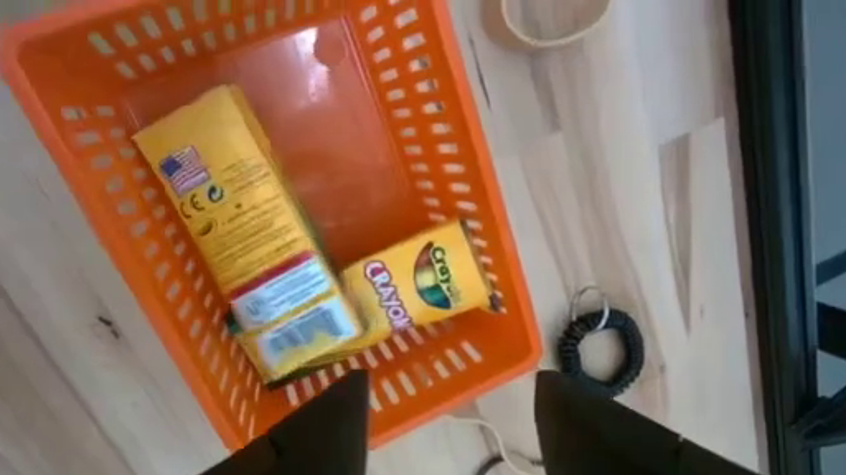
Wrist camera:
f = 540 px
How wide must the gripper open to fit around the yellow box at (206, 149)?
36 millimetres
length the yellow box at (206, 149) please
93 millimetres
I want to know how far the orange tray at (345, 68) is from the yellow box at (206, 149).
62 millimetres
